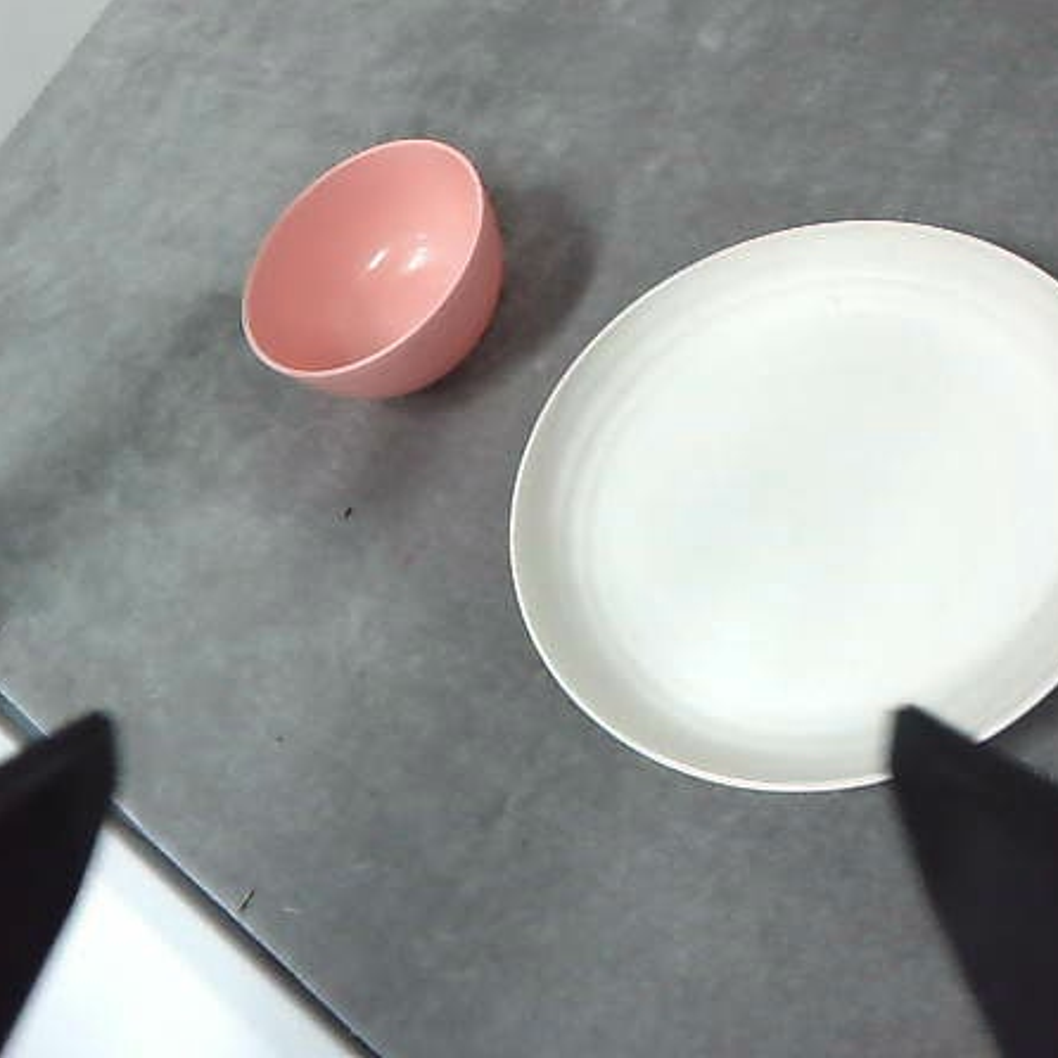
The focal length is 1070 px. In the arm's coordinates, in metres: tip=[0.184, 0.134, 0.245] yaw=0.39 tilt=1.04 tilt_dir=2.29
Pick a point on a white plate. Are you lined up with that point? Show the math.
White plate: at (833, 487)
Where the gripper would land if lowered straight down: (911, 1008)
Gap right in the picture ≈ 0.010 m, ignoring height (the point only appears left of the landing spot because of the viewpoint)
Gap up in the picture ≈ 0.156 m
Picture right, in the arm's axes = (cos(yaw), sin(yaw)) = (cos(0.39), sin(0.39)) = (0.925, 0.380)
Picture up, in the arm's axes = (-sin(yaw), cos(yaw)) = (-0.380, 0.925)
Move = gap right × picture right + gap up × picture up = 0.010 × (0.925, 0.380) + 0.156 × (-0.380, 0.925) = (-0.050, 0.148) m
Goal = tip + move = (0.184, 0.134) + (-0.050, 0.148) = (0.134, 0.282) m
Length of the move = √((-0.050)² + 0.148²) = 0.156 m
Lined up (within 0.02 m)? 0.156 ≥ 0.02, so no
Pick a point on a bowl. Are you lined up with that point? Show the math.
Bowl: at (371, 292)
Where the gripper would land if lowered straight down: (911, 1008)
Gap right in the picture ≈ -0.176 m
Gap up in the picture ≈ 0.310 m
Picture right, in the arm's axes = (cos(yaw), sin(yaw)) = (cos(0.39), sin(0.39)) = (0.925, 0.380)
Picture up, in the arm's axes = (-sin(yaw), cos(yaw)) = (-0.380, 0.925)
Move = gap right × picture right + gap up × picture up = -0.176 × (0.925, 0.380) + 0.310 × (-0.380, 0.925) = (-0.281, 0.220) m
Goal = tip + move = (0.184, 0.134) + (-0.281, 0.220) = (-0.097, 0.354) m
Length of the move = √((-0.281)² + 0.220²) = 0.357 m
Lined up (within 0.02 m)? 0.357 ≥ 0.02, so no
